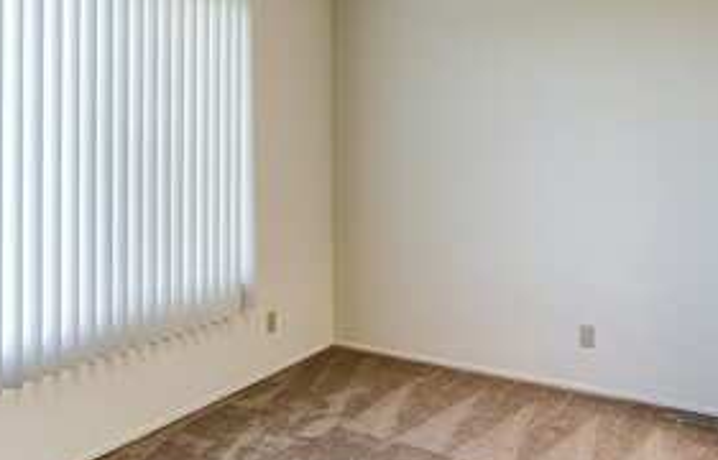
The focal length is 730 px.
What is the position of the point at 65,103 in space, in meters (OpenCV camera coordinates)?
(-1.16, -0.50, 2.82)

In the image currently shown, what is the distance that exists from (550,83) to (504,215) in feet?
2.57

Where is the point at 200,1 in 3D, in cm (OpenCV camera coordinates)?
(-77, -112, 345)

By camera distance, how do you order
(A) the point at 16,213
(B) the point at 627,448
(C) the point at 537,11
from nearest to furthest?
1. (A) the point at 16,213
2. (B) the point at 627,448
3. (C) the point at 537,11

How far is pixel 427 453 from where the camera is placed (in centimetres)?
326

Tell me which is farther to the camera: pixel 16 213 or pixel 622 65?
pixel 622 65

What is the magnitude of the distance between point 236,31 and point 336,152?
3.96 ft

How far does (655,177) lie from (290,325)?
7.17ft

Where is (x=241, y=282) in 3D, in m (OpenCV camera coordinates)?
(-0.62, 0.26, 3.89)

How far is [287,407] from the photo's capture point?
12.4 feet

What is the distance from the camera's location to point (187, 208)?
11.4 ft

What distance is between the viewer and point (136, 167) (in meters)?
3.19

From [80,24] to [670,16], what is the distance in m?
2.78

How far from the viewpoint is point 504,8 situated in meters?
4.02

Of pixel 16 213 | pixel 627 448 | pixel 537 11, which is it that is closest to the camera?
pixel 16 213

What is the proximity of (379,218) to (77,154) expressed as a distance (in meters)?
2.11

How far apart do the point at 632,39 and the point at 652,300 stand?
1333 millimetres

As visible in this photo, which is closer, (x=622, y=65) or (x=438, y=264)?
(x=622, y=65)

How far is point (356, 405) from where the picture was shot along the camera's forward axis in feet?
12.5

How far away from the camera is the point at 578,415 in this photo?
3679 millimetres

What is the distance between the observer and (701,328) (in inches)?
146

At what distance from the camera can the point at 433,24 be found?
4.25 metres
